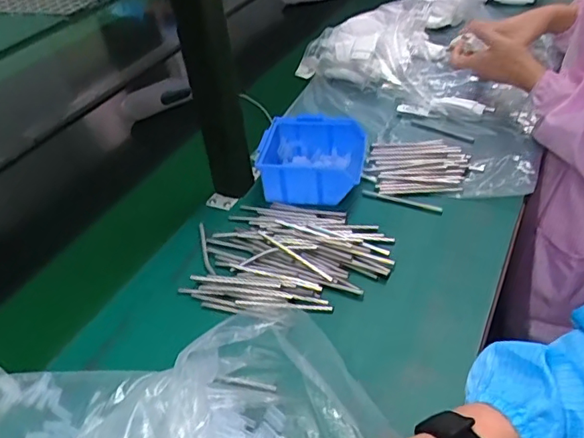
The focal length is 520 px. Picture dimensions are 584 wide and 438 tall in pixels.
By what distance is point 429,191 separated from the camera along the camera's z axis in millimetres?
698

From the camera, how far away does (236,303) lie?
56.8cm

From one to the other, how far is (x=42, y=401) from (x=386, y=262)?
1.259 feet

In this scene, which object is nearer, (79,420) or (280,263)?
(79,420)

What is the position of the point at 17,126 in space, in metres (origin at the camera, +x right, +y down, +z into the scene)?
(-0.996, -0.334, 1.880)

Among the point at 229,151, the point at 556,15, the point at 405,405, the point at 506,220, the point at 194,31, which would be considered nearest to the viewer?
the point at 405,405

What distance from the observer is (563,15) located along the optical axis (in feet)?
3.05

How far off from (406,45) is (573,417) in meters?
0.73

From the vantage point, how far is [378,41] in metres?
0.89

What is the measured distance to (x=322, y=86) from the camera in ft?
3.12

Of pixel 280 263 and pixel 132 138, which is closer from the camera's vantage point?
pixel 280 263

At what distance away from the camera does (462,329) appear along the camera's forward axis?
1.731 ft

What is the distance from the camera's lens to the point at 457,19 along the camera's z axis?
1140 millimetres

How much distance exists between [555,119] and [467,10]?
518 millimetres

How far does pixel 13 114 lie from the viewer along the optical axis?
1830 mm

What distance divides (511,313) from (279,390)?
1.968 feet

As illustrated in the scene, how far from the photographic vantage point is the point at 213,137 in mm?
688

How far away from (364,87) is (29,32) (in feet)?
3.86

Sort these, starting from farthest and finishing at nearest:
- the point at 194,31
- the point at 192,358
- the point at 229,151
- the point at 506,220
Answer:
the point at 229,151, the point at 506,220, the point at 194,31, the point at 192,358

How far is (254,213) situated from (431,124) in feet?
1.08

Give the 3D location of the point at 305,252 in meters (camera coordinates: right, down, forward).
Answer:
(0.016, 0.040, 0.609)

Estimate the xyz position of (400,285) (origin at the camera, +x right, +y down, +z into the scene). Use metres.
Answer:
(0.120, 0.074, 0.579)

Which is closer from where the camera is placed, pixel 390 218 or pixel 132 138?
pixel 390 218
